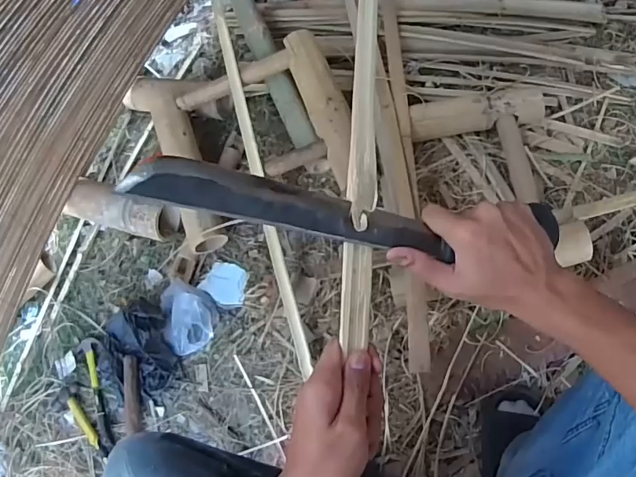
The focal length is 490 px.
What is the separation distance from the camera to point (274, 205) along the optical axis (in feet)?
1.243

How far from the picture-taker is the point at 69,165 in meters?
1.044

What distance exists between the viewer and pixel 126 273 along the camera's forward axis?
110.9 centimetres

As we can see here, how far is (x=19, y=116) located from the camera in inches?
33.76

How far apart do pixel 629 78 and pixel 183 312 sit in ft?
3.896

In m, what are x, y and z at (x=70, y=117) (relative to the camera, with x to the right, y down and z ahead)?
(-0.575, -0.275, 0.991)

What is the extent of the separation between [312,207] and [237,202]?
0.061 metres

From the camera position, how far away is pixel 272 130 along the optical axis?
3.732 ft

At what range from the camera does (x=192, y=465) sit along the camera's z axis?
1.365 ft

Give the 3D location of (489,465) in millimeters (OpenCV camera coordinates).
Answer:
(296, 398, 739)

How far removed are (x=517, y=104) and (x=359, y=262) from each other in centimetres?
72.3

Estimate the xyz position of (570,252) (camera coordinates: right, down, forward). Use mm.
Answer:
(461, 28, 799)

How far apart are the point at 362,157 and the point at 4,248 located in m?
0.901

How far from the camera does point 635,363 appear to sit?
1.007ft

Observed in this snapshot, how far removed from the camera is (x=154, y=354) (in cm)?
94.7

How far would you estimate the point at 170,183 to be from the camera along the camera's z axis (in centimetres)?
36.9
